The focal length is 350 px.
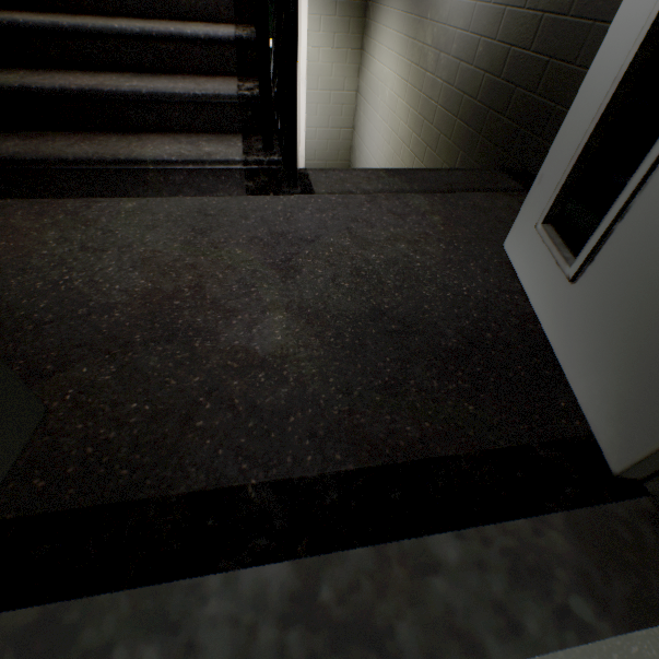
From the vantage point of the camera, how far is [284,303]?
1143 mm

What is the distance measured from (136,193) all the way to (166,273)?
623mm

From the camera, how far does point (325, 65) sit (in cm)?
506

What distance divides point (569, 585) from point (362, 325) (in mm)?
748

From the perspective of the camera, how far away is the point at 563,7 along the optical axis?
6.03 feet

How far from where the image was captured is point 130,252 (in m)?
1.27

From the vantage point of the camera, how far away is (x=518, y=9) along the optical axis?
84.0 inches

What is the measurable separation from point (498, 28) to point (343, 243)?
6.86ft

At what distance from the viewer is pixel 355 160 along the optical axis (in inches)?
225

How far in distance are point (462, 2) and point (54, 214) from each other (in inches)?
124

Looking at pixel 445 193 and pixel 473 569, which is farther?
pixel 445 193

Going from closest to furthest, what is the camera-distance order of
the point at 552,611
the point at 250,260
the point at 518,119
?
the point at 552,611 < the point at 250,260 < the point at 518,119

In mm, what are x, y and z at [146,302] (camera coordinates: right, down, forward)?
(-578, -87, 1100)

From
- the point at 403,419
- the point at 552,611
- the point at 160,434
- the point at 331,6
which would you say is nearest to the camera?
the point at 552,611

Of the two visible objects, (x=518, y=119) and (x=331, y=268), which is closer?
(x=331, y=268)

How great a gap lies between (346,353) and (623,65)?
3.34ft

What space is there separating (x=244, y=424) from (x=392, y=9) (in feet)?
16.1

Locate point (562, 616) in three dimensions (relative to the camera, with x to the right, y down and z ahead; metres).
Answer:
(0.41, 0.51, 0.62)

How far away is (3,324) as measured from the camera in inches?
39.1

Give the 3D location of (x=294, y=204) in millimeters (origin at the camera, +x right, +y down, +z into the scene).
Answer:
(-163, -577, 1626)

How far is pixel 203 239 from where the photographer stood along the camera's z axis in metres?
1.37

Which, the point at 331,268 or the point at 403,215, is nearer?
the point at 331,268

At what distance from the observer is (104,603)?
22.8 inches
